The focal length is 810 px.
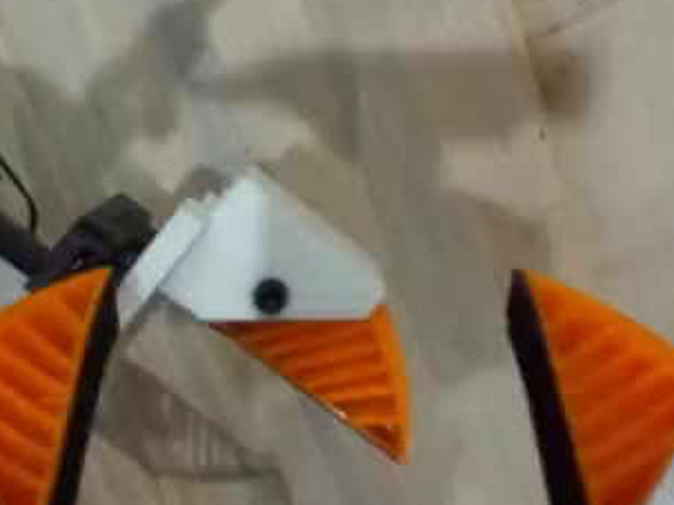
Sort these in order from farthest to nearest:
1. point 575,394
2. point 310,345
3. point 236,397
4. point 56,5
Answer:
1. point 236,397
2. point 56,5
3. point 310,345
4. point 575,394

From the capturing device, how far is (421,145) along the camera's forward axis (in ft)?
1.302

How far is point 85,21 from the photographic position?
0.385 metres

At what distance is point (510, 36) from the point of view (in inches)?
15.26

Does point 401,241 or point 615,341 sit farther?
point 401,241

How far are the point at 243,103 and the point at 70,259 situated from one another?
0.644ft

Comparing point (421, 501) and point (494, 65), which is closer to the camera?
point (494, 65)

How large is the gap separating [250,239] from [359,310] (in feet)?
0.121

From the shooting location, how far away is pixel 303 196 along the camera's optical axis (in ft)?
1.315

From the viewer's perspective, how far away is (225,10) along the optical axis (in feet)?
1.261

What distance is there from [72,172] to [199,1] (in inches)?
4.06

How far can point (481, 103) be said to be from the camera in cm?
39.3

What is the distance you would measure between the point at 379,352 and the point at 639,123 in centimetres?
22.4

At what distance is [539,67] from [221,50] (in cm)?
15.0

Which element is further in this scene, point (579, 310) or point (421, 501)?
point (421, 501)

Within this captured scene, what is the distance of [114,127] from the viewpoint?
0.394 metres

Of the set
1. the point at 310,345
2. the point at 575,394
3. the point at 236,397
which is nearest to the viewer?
the point at 575,394

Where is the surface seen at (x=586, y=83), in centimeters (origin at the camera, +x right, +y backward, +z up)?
(11.7, -39.2, 8.0)

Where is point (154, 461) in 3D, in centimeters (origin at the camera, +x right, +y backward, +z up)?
(-9.7, -42.5, -11.1)

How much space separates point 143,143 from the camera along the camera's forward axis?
39.6cm

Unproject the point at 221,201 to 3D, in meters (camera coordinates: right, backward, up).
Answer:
(-0.031, -0.220, 0.014)

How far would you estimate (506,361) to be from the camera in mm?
416

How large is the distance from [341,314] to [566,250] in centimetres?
21.0
